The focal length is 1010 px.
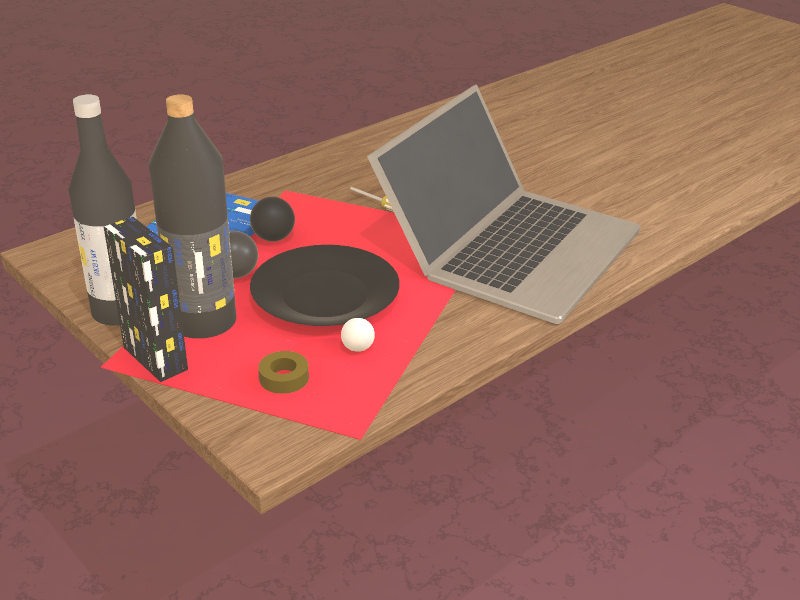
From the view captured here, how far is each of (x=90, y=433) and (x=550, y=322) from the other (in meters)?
1.235

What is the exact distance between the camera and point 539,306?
1.369 meters

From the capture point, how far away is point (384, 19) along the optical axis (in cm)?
449.2

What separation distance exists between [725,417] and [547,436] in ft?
1.362

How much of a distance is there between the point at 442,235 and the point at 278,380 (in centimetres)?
37.9

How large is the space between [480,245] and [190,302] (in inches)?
17.66

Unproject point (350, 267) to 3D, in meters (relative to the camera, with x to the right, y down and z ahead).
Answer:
(-0.071, -0.046, 1.449)

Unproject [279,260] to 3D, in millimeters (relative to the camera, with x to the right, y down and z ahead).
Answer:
(-171, -56, 1443)

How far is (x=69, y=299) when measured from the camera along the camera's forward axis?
54.55 inches

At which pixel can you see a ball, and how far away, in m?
(357,334), 1.270 m

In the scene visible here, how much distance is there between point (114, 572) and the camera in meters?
1.877

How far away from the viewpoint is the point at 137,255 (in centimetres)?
114.7

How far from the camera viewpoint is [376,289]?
55.19 inches

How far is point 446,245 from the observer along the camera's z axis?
1472 millimetres

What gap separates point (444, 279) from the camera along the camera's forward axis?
4.665 feet

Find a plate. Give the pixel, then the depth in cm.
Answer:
[324,285], 141.6 cm

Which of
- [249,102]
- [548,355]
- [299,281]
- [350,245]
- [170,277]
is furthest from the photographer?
[249,102]

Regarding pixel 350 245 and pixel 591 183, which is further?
pixel 591 183

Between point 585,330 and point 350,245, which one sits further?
point 585,330
